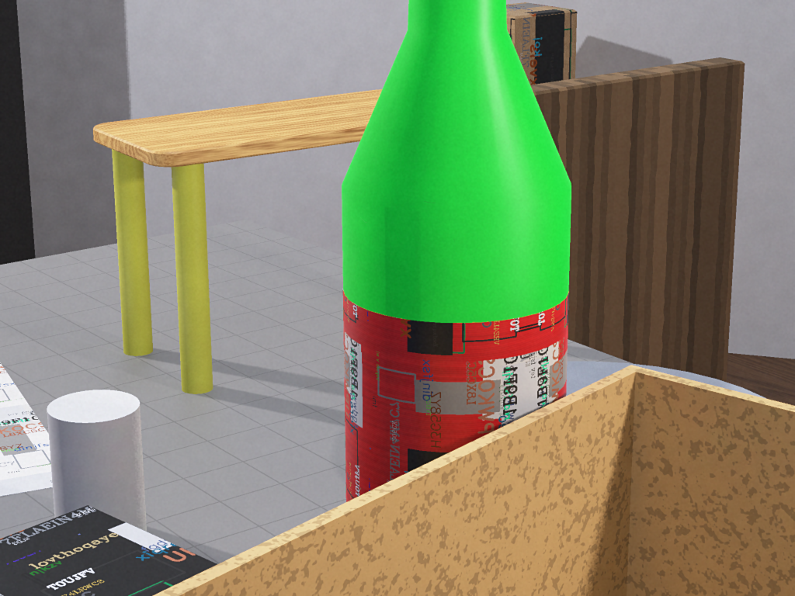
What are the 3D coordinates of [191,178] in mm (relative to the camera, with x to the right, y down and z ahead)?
(-106, -62, 852)

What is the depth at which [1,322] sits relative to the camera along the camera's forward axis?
39.63 inches

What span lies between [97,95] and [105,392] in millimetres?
3442

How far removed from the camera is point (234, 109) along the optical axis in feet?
3.127

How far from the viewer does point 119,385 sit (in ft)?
2.954

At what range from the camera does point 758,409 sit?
537 mm

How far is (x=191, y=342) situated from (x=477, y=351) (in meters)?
0.378

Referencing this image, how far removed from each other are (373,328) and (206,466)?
281 millimetres

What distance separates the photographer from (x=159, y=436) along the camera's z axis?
2.721ft

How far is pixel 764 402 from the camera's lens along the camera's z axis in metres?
0.537

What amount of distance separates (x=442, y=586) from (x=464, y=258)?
0.101 metres

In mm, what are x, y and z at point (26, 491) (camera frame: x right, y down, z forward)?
(-172, 90, 765)

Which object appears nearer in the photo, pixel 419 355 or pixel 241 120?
pixel 419 355

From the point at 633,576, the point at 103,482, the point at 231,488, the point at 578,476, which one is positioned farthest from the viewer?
the point at 231,488

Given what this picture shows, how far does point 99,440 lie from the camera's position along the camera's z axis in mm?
685

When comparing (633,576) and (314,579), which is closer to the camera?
(314,579)

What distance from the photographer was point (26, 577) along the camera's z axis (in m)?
0.595

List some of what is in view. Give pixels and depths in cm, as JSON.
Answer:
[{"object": "cylinder", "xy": [98, 455], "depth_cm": 68.7}]
